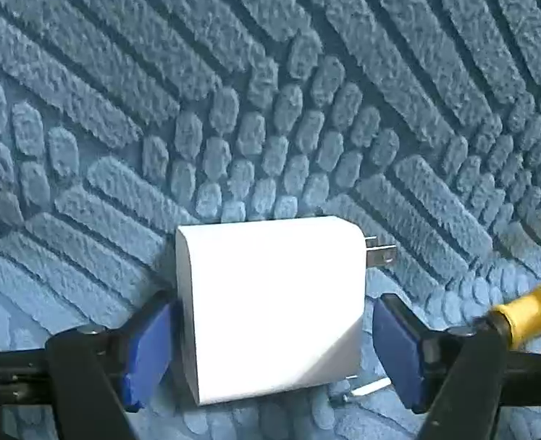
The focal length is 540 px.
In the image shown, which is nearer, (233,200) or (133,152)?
(133,152)

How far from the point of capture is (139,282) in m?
0.17

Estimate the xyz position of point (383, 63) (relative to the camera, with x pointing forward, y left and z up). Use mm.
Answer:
(128, -28, 39)

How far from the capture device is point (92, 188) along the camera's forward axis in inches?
5.51

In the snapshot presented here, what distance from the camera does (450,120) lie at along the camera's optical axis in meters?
0.15

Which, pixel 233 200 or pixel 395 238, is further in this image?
pixel 395 238

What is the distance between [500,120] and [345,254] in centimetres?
6.3

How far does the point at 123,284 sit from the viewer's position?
163 mm

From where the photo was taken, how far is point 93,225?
0.489ft

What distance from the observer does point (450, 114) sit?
0.479 ft

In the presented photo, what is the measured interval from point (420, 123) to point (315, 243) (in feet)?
0.15

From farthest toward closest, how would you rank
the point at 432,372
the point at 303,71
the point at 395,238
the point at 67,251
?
the point at 395,238 > the point at 67,251 > the point at 303,71 > the point at 432,372

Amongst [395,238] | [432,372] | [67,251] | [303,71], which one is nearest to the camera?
[432,372]

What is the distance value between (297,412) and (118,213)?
0.09 metres

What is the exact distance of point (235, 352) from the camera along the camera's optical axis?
0.452 feet

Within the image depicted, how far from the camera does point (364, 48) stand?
124 millimetres

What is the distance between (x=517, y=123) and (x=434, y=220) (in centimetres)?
4.5

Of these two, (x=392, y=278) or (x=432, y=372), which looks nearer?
(x=432, y=372)

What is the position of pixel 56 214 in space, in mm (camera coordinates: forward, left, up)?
(143, 60, 1)

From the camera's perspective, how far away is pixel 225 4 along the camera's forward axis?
10.8 cm

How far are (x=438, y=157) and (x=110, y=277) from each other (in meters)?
0.11

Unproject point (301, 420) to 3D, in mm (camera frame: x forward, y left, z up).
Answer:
(169, -10, -66)

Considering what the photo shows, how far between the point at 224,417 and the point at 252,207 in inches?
2.68
